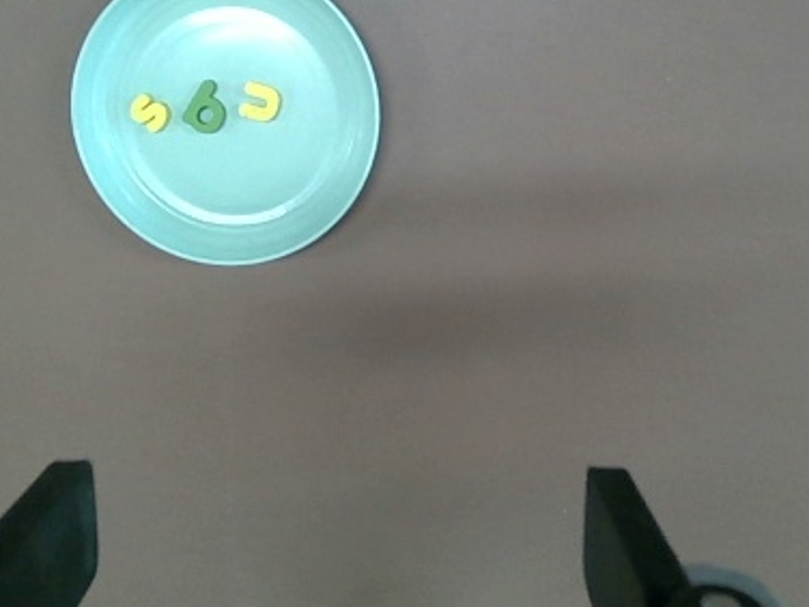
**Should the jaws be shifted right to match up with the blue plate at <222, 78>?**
No.

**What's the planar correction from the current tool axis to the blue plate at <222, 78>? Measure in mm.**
Left 105 millimetres and up 84 millimetres.

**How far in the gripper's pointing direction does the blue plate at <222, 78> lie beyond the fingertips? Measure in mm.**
399 millimetres.

